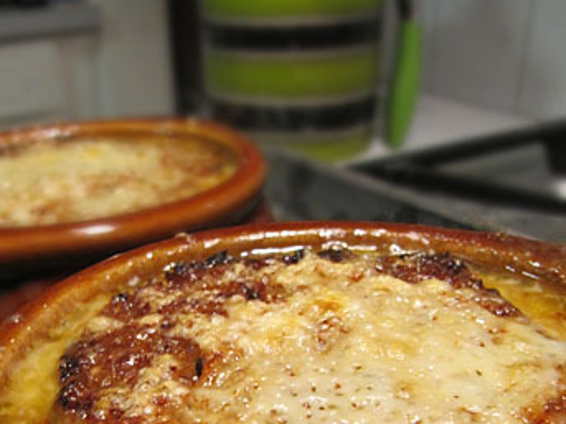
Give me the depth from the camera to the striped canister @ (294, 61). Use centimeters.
98.3cm.
